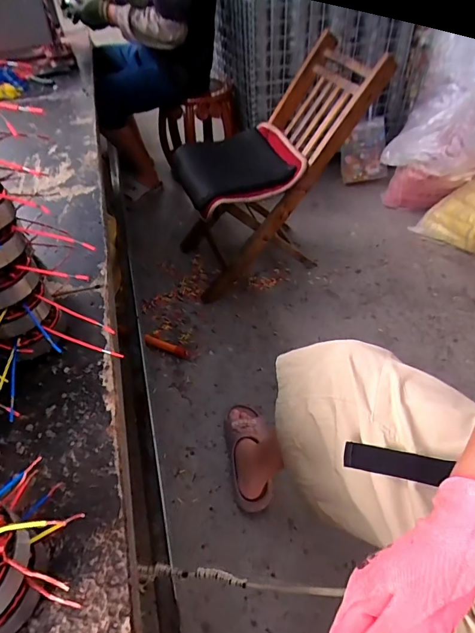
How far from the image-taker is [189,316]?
4.212ft

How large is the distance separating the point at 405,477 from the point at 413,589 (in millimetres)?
253

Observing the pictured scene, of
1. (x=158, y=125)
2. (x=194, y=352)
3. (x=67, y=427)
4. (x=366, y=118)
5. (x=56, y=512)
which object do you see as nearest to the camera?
(x=56, y=512)

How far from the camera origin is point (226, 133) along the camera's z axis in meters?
1.779

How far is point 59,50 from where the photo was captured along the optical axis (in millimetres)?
1348

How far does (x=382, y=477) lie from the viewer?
0.492 m

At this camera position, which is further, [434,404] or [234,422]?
[234,422]

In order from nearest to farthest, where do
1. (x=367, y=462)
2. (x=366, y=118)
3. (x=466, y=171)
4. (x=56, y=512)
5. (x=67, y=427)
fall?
(x=56, y=512), (x=67, y=427), (x=367, y=462), (x=466, y=171), (x=366, y=118)

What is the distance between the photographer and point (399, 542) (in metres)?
0.270

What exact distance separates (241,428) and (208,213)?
55.7cm

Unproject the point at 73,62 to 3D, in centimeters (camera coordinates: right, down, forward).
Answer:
(-56.5, -87.3, 140.2)

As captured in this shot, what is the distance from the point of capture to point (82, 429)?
42.5cm

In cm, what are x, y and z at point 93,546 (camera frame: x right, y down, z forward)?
(-12.3, 19.6, 34.7)

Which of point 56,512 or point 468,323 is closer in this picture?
point 56,512

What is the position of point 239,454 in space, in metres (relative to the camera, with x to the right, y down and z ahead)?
(0.005, 0.301, 0.891)

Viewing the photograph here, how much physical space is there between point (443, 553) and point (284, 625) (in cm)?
64.9

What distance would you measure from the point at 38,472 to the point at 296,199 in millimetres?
952

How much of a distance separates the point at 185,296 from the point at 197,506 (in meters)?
0.665

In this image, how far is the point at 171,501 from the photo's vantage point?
898 millimetres

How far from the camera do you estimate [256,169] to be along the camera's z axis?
1172 millimetres

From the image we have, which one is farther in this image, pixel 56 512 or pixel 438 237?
pixel 438 237

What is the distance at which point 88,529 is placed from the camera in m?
0.357

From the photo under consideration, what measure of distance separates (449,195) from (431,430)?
3.844 ft
